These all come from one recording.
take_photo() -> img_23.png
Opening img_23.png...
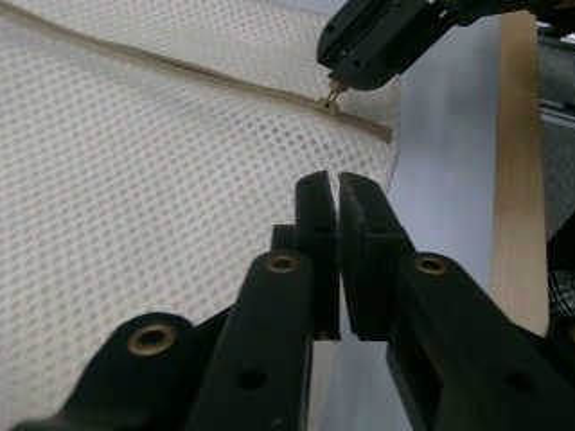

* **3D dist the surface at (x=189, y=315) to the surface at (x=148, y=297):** 1.5 centimetres
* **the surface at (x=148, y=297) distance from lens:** 12.2 centimetres
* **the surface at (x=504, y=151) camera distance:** 19.5 centimetres
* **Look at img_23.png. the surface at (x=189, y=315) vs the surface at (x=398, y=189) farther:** the surface at (x=398, y=189)
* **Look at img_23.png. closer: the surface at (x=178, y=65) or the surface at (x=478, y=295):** the surface at (x=478, y=295)
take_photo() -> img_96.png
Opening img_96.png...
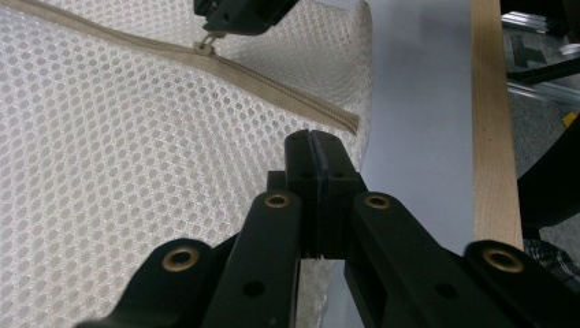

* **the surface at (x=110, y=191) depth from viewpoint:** 9.0 centimetres
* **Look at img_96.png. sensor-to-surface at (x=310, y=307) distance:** 8.2 centimetres
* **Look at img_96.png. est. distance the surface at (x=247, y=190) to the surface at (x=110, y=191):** 4.1 centimetres
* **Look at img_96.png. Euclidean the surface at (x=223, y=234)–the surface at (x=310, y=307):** 3.2 centimetres
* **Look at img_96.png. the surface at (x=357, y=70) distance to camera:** 13.3 centimetres
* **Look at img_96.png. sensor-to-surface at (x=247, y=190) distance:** 9.4 centimetres
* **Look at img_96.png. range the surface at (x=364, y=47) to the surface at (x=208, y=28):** 7.1 centimetres
